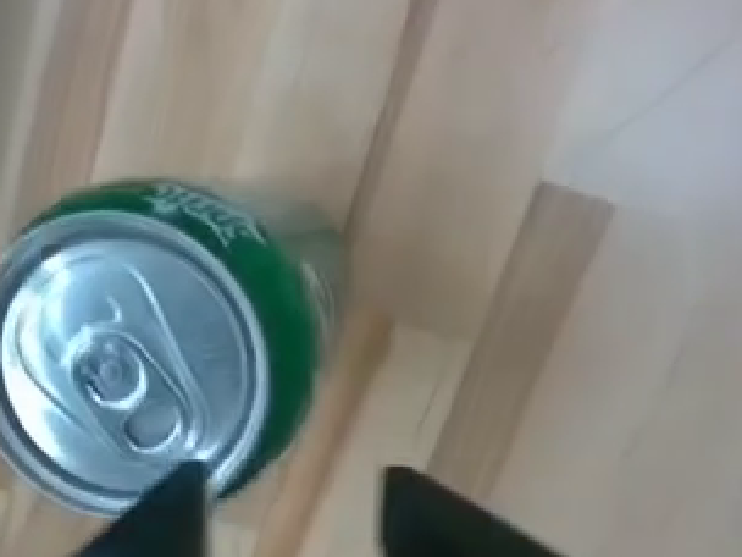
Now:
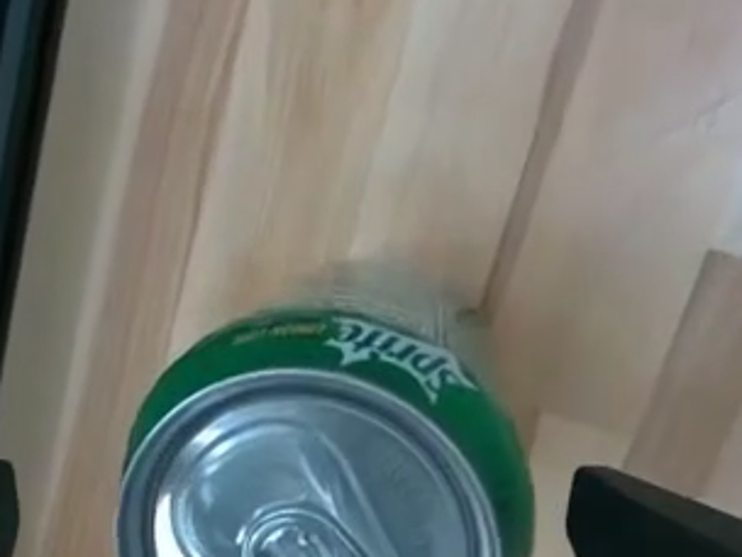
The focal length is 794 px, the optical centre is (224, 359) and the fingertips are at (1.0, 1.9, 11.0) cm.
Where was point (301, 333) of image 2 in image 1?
[131, 192]
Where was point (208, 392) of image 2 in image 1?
[48, 232]
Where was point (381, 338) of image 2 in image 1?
[188, 197]
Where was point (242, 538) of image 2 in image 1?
[68, 351]
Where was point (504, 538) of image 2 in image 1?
[274, 360]
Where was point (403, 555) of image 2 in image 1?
[196, 372]
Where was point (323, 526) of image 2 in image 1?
[132, 344]
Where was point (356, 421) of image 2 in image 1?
[165, 261]
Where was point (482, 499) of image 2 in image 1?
[256, 326]
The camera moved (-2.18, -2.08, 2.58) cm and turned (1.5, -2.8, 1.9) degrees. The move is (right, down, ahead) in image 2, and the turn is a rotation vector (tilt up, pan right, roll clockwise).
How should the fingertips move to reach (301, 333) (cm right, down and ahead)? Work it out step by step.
In image 1: (131, 192)
Lens distortion: small
Corrected for the turn = (131, 192) rotated by (-1.5, 2.8, -1.9) degrees = (165, 217)
Shift in x = 165 - 301 = -136 px
Pixels from centre = 165 - 224 = -59 px
Depth = (focal length * move right - pixels from centre * move ahead) / shift = (794 * (-2.18) - (-59) * 2.58) / (-136) = (-1730.92 - (-152.22)) / (-136) = -1578.7 / (-136) = 11.6 cm
Right of the camera = (x - centre x) * depth / focal length = (301 - 224) * 11.6 / 794 = 1.1 cm
Down from the camera = (y - centre y) * depth / focal length = (333 - 359) * 11.6 / 794 = -0.4 cm
Offset = (right, down, depth) - fingertips = (1.1, -0.4, 11.6) - (1.0, 1.9, 11.0) = (0.1, -2.3, 0.6) cm
Between the fingers? no
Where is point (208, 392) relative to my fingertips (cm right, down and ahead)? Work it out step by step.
In image 1: (48, 232)
Lens distortion: small
Corrected for the turn = (48, 232) rotated by (-1.5, 2.8, -1.9) degrees = (85, 260)
Shift in y = 260 - 392 = -132 px
Pixels from centre = 260 - 359 = -99 px
Depth = (focal length * move down - pixels from centre * move ahead) / shift = (794 * (-2.08) - (-99) * 2.58) / (-132) = (-1651.52 - (-255.42)) / (-132) = -1396.1 / (-132) = 10.6 cm
Right of the camera = (x - centre x) * depth / focal length = (208 - 224) * 10.6 / 794 = -0.2 cm
Down from the camera = (y - centre y) * depth / focal length = (392 - 359) * 10.6 / 794 = 0.4 cm
Offset = (right, down, depth) - fingertips = (-0.2, 0.4, 10.6) - (1.0, 1.9, 11.0) = (-1.2, -1.5, -0.4) cm
Between the fingers? maybe
